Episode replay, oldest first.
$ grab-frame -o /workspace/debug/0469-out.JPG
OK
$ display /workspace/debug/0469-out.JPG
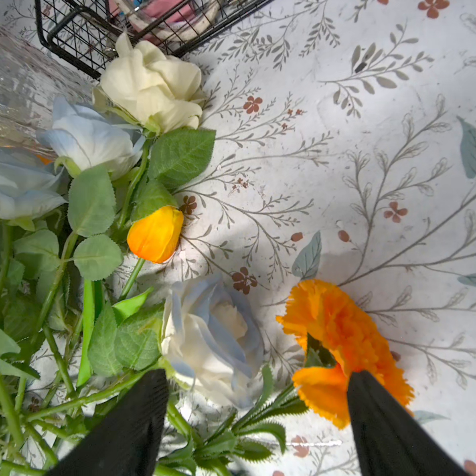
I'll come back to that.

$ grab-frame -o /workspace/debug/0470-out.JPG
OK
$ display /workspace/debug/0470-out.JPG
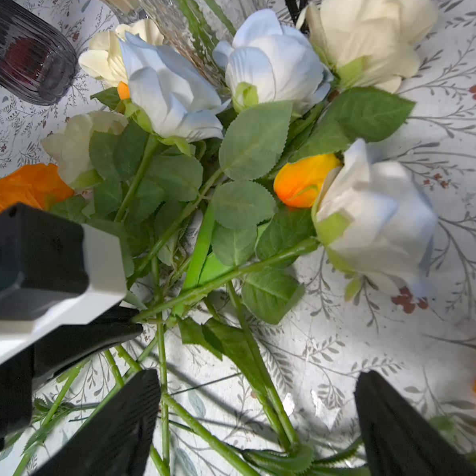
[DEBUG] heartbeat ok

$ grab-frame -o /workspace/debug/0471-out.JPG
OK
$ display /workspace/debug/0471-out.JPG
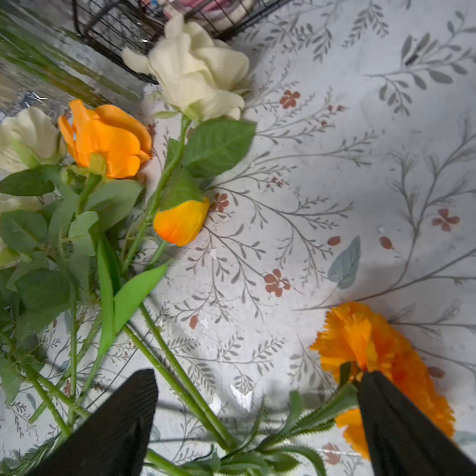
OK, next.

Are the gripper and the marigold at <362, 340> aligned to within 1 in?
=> Nope
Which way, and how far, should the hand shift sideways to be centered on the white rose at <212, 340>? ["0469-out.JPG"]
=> Left by 1 in
